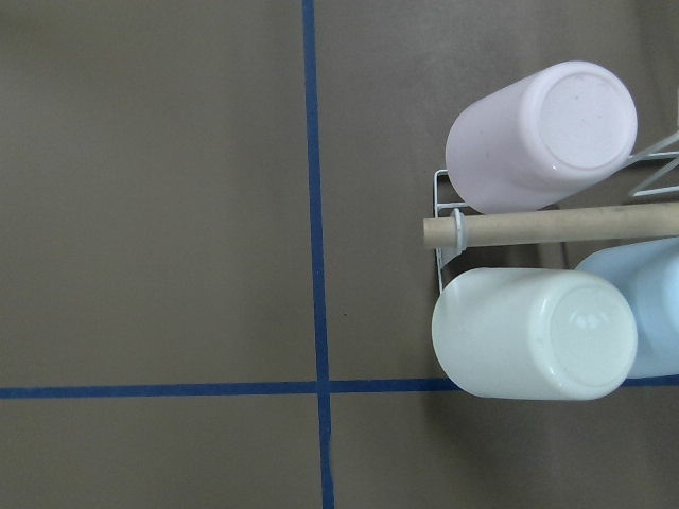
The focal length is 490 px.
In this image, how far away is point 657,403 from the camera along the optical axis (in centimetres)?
35.0

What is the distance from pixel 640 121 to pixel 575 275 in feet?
0.705

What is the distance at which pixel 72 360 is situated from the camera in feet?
1.413

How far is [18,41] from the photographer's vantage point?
460 mm

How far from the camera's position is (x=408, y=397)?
1.247ft

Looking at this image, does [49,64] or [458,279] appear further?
[49,64]

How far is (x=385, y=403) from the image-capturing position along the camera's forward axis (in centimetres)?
38.3

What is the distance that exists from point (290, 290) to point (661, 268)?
0.263 meters

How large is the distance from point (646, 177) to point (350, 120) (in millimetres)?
226

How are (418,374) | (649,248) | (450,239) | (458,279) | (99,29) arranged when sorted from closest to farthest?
(450,239) → (649,248) → (458,279) → (418,374) → (99,29)

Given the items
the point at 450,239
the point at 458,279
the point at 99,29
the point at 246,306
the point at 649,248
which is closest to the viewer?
the point at 450,239

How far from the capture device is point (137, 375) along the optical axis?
0.419 meters

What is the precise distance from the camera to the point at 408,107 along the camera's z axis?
0.393 meters

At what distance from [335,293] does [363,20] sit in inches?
8.86

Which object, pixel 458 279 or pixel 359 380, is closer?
pixel 458 279

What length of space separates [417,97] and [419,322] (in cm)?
18.0

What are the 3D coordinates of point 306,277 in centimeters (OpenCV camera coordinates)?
(-2.8, 2.0, 39.9)

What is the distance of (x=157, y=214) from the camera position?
0.425 meters

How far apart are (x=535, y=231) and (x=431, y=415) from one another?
218 millimetres

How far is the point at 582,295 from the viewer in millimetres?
214

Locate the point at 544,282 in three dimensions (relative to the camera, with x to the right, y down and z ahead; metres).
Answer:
(0.091, 0.013, 0.219)

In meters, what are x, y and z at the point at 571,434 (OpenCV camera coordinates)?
(0.169, 0.133, 0.359)
